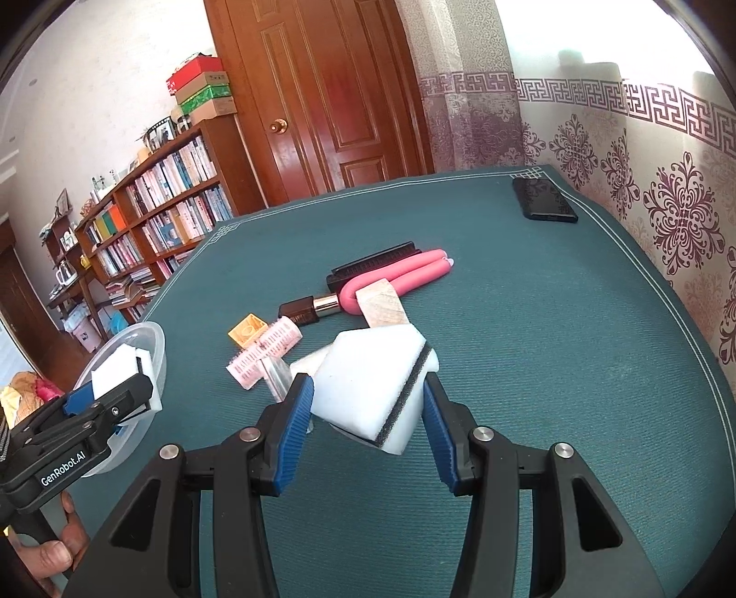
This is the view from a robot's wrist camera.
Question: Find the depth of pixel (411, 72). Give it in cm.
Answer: approx. 81.1 cm

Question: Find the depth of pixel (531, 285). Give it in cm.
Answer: approx. 22.8 cm

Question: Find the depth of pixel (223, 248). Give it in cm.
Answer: approx. 50.0 cm

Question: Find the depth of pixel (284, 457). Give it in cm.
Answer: approx. 7.3 cm

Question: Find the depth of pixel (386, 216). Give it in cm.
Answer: approx. 40.3 cm

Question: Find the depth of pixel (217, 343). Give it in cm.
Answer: approx. 28.0 cm

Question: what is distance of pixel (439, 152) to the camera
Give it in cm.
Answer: approx. 55.2 cm

